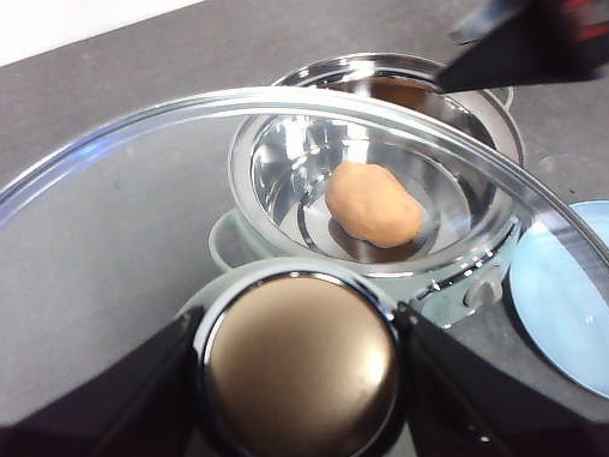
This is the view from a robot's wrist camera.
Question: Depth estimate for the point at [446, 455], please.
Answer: 9.5 centimetres

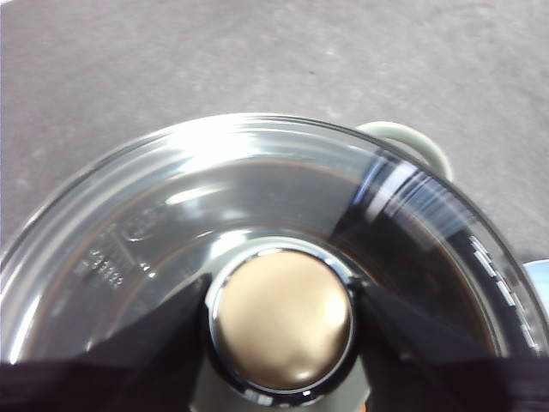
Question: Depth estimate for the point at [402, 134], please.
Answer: 24.3 centimetres

